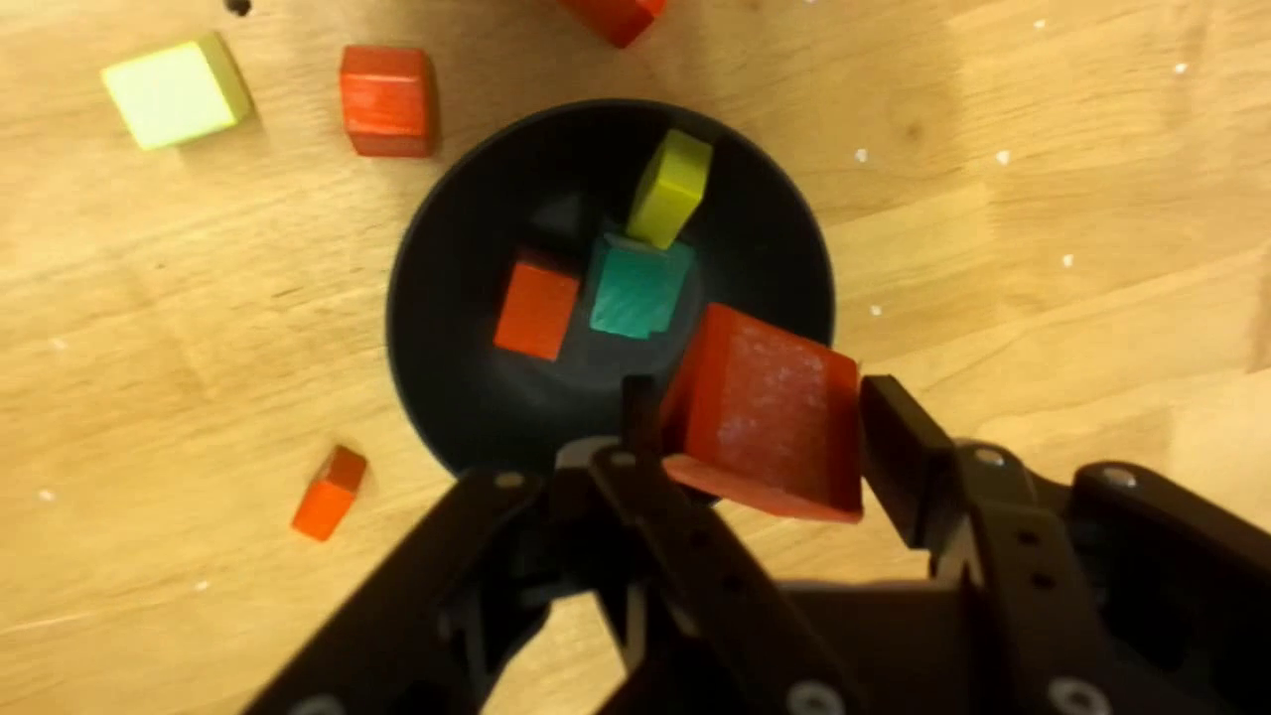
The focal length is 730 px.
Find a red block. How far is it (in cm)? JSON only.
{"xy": [761, 418], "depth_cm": 15.8}
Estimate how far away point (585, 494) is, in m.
0.12
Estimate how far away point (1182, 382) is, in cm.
41.5
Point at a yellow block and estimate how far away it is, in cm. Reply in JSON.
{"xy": [179, 90], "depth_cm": 25.2}
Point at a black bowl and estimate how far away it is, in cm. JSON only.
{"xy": [536, 192], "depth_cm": 30.5}
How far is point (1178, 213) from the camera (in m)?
0.38
